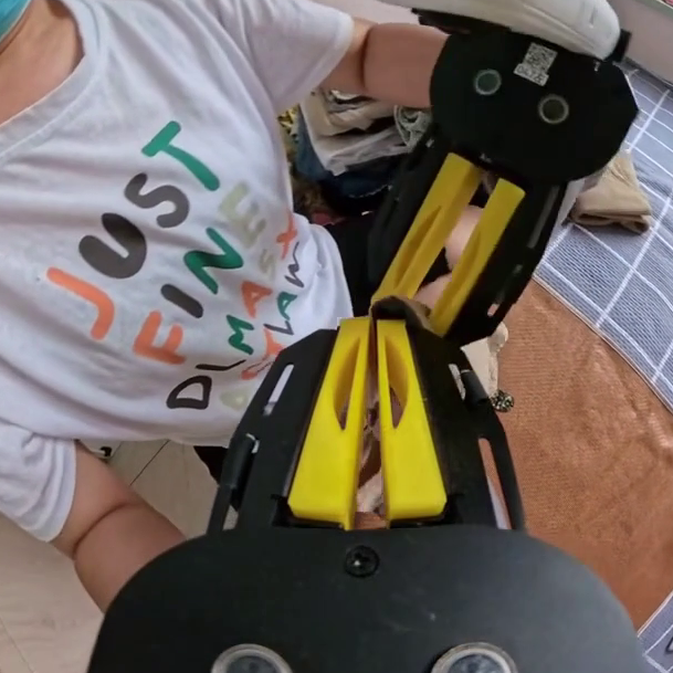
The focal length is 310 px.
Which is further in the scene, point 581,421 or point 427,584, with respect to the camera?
point 581,421

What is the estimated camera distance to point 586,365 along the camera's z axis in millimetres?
657

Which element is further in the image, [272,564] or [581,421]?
[581,421]

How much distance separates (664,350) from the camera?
58.3 centimetres

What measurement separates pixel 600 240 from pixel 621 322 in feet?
0.909

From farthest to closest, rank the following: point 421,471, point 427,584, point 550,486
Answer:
point 550,486 → point 421,471 → point 427,584

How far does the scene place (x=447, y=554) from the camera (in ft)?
0.149

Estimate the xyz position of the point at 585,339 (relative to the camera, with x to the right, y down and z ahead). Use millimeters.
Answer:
(673, 13, 674)

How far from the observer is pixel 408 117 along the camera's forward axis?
590 mm

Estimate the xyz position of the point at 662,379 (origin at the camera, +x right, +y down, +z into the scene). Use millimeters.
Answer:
(925, 136, 568)

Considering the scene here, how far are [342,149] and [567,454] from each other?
1.007m

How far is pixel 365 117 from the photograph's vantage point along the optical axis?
701 millimetres

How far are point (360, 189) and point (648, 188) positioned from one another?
3.589 ft

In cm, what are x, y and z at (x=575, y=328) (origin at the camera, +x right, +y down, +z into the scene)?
(64.9, -1.8, 69.0)

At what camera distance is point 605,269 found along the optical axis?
697 millimetres

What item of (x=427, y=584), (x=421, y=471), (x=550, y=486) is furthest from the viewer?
(x=550, y=486)

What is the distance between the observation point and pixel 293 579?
0.045m

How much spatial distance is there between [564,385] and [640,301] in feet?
1.295

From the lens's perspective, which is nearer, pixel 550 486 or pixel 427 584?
pixel 427 584

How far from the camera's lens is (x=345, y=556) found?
4.8 centimetres

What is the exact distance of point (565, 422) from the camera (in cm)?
64.0

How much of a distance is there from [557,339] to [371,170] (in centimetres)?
69.7

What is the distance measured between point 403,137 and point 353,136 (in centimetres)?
18.0
